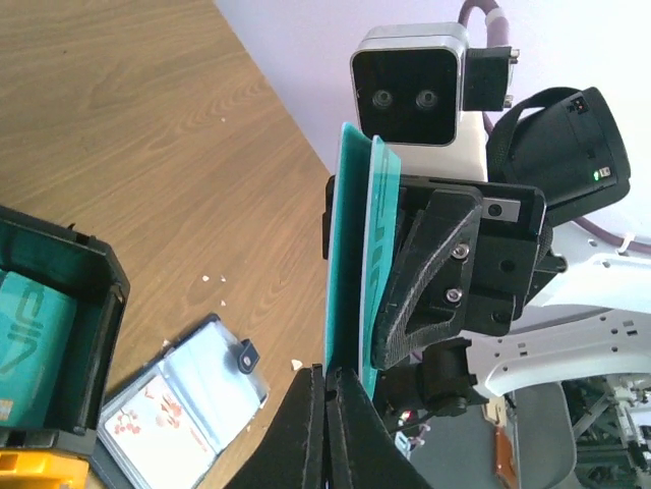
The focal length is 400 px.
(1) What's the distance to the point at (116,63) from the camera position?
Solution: 409 mm
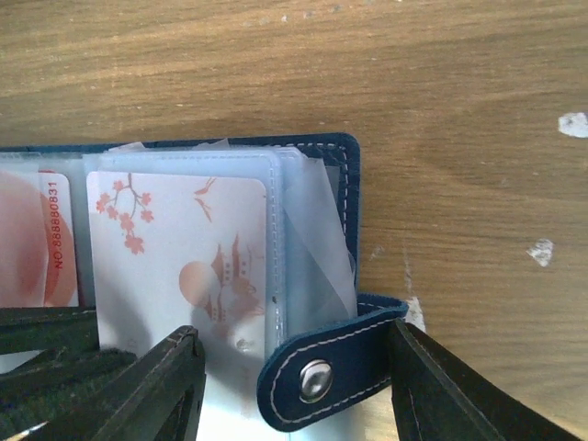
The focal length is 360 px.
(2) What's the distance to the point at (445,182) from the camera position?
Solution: 92 mm
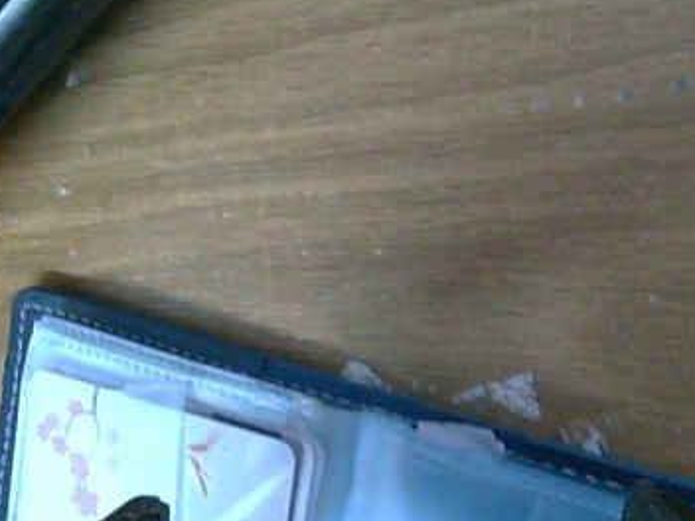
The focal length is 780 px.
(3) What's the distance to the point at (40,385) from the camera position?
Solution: 138 mm
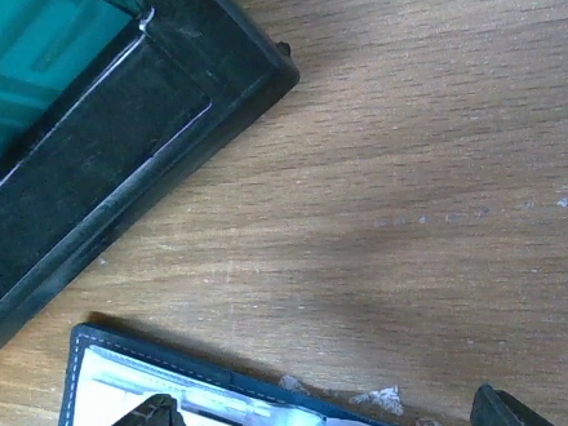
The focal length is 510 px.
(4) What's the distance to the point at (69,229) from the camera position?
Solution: 121 mm
